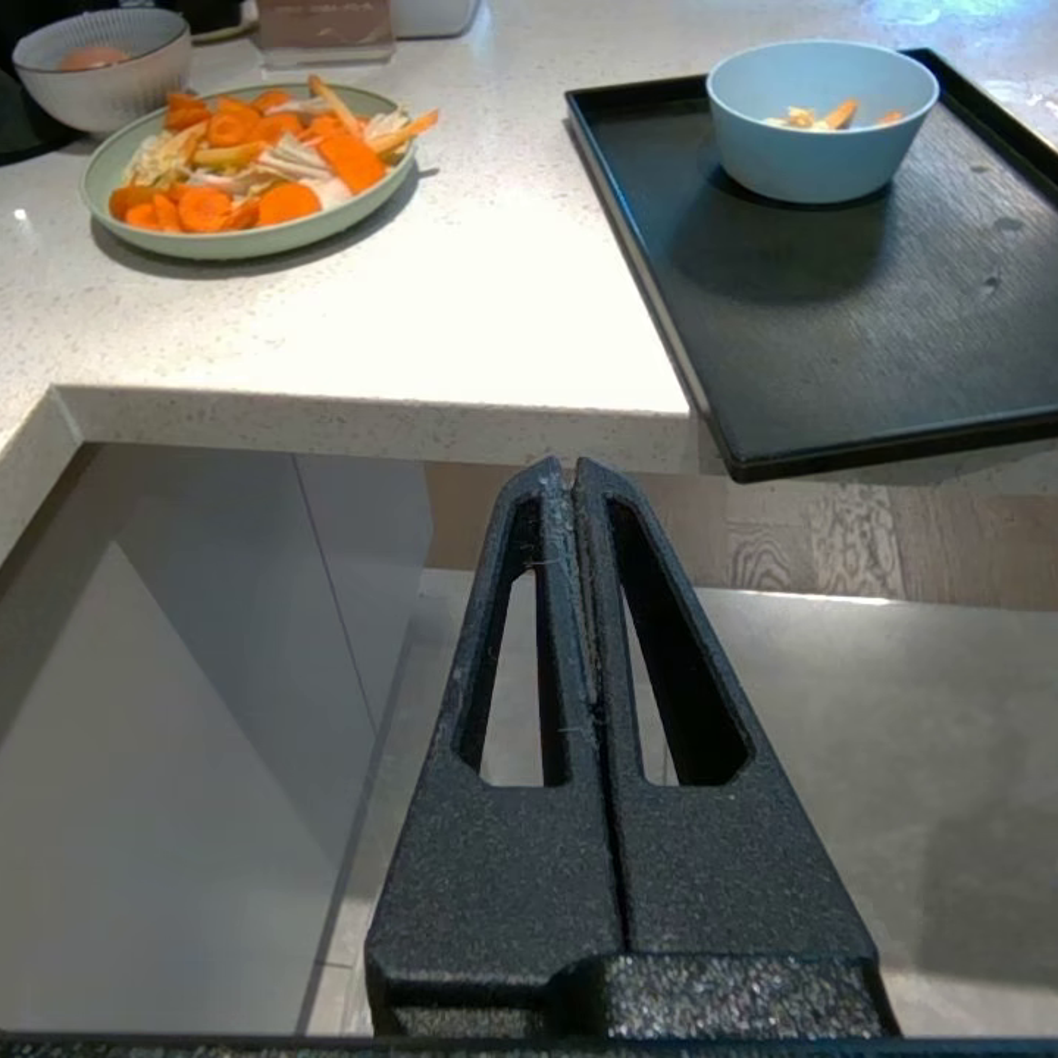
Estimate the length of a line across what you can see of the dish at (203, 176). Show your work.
Actual span ≈ 19.1 cm
Edges: (82, 191), (415, 151)
Span in the image = sqrt((415 - 82)^2 + (191 - 151)^2) = 335 px
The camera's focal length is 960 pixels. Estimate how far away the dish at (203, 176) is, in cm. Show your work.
Depth = focal length * actual span / span in the image = 960 * 19.1 / 335 = 54.7 cm
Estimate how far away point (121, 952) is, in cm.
59.2
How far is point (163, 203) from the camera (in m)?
0.53
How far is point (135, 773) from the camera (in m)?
0.60
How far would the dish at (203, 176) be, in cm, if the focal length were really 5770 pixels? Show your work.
Depth = focal length * actual span / span in the image = 5770 * 19.1 / 335 = 329.0 cm
